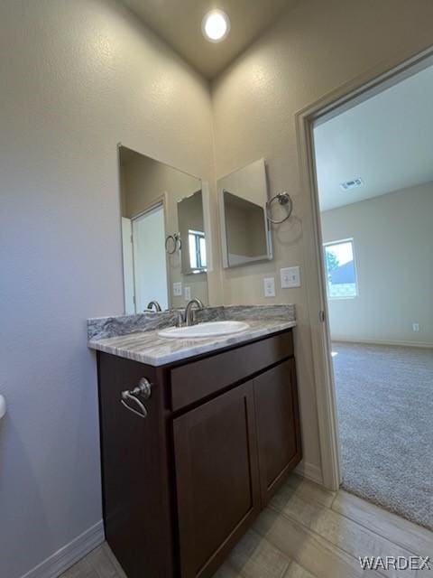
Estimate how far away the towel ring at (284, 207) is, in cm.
147.9
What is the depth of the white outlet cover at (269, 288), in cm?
155.2
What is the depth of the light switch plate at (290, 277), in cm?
144.6
